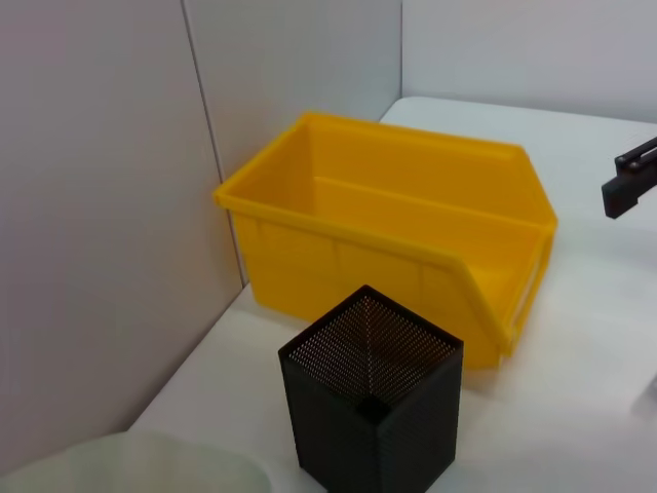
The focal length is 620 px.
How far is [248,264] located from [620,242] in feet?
1.05

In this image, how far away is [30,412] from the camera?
0.36m

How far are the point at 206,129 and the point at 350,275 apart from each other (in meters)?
0.15

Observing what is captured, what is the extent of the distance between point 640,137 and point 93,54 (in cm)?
57.2

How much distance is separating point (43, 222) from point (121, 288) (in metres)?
0.08

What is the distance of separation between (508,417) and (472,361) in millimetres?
43

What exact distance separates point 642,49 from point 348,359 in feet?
1.70

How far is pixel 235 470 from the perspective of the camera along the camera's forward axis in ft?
1.14

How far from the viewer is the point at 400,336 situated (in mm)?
370

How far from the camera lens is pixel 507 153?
1.521ft

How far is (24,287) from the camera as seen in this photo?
0.34 m

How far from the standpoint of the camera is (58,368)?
37.0 centimetres

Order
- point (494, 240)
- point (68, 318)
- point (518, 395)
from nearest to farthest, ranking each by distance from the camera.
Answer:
point (68, 318) → point (518, 395) → point (494, 240)

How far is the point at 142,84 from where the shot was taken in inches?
14.98

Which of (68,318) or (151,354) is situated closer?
(68,318)

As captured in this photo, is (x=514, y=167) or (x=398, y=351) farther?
(x=514, y=167)

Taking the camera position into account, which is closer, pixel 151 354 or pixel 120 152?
pixel 120 152

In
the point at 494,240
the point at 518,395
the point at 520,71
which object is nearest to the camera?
the point at 518,395

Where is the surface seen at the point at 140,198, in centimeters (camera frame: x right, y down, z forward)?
(-11.6, -3.2, 40.1)

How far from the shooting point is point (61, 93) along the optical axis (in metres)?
0.33

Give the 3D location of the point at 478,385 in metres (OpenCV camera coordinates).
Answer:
(0.110, 0.096, 0.441)

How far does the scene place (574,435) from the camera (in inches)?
15.91

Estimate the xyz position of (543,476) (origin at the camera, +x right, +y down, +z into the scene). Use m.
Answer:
(0.135, 0.138, 0.385)
